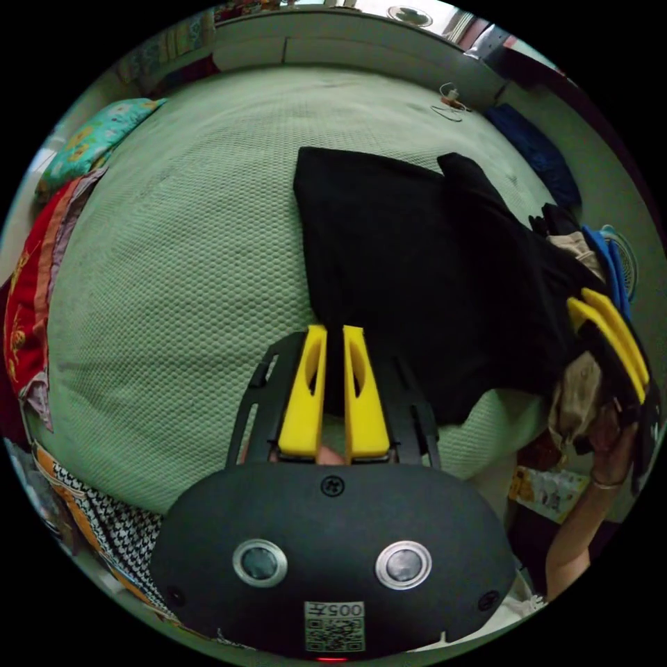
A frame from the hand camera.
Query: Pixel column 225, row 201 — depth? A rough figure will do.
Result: 6 in
